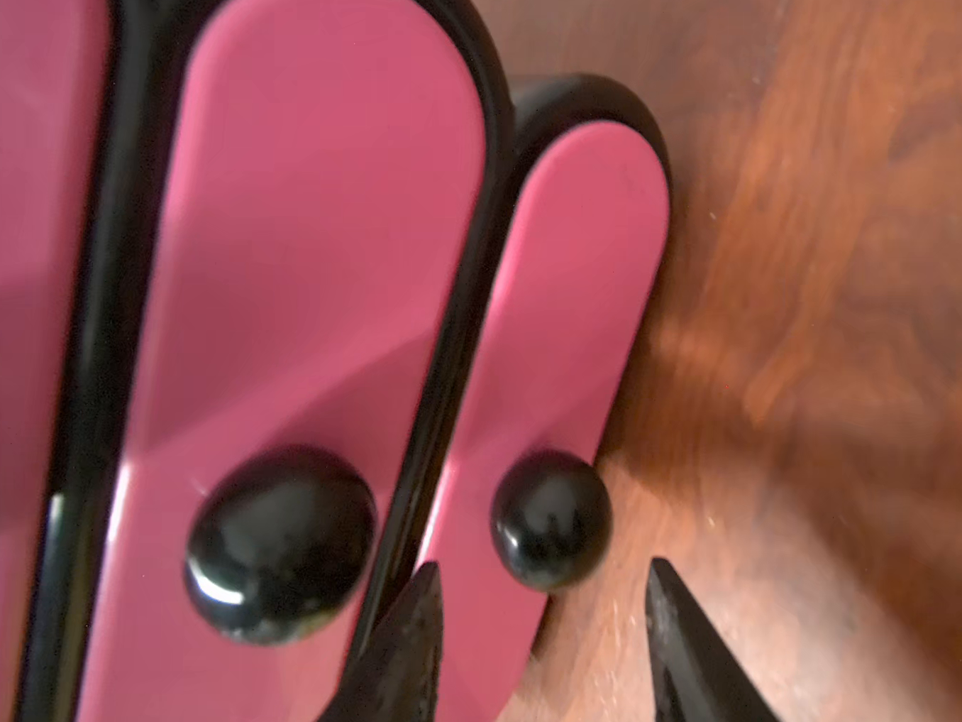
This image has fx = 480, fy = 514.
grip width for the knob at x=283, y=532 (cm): 3
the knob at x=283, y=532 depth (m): 0.08
